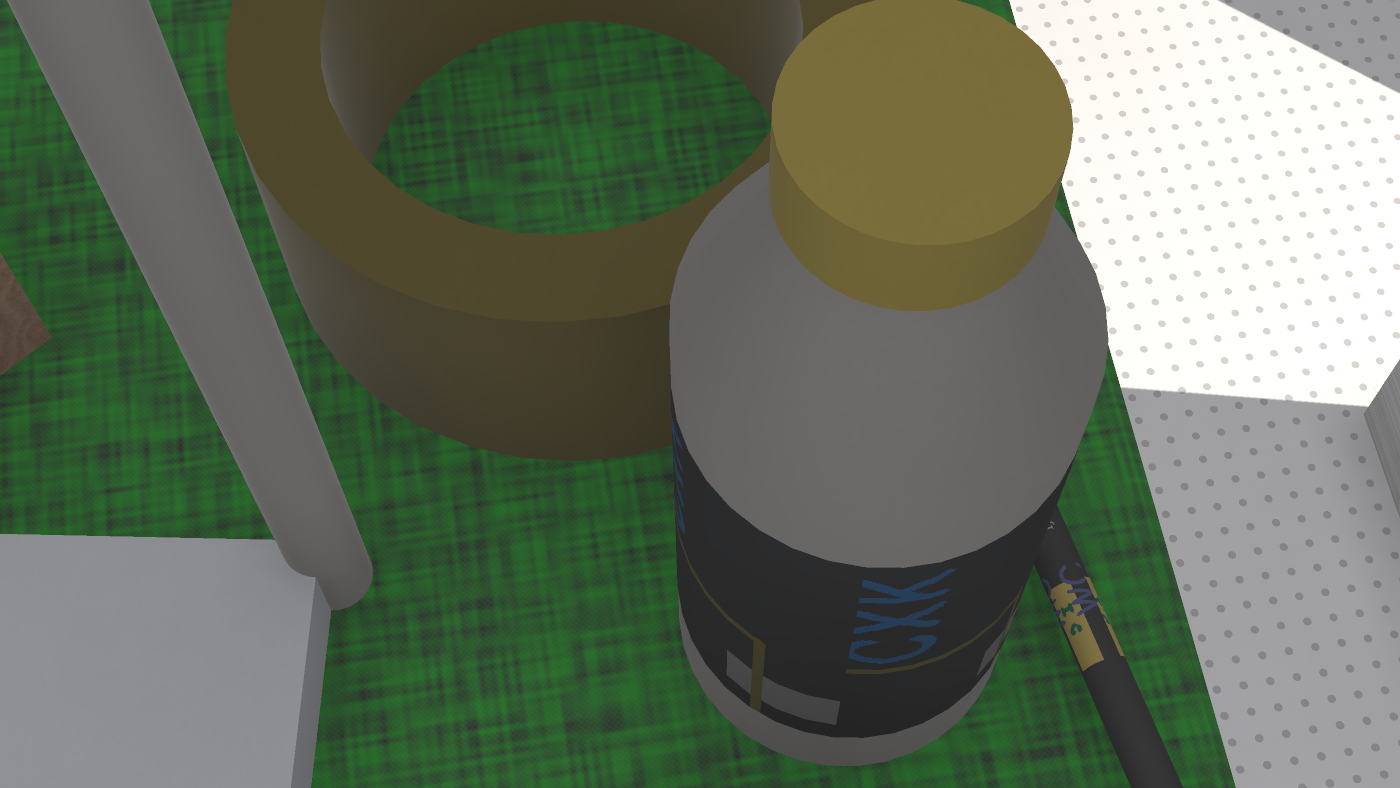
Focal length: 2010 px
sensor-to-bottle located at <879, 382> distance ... 8 inches
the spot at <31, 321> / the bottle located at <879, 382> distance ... 7 inches
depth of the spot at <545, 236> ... 12 inches
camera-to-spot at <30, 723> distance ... 12 inches
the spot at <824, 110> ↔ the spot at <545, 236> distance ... 4 inches
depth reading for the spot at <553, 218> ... 14 inches
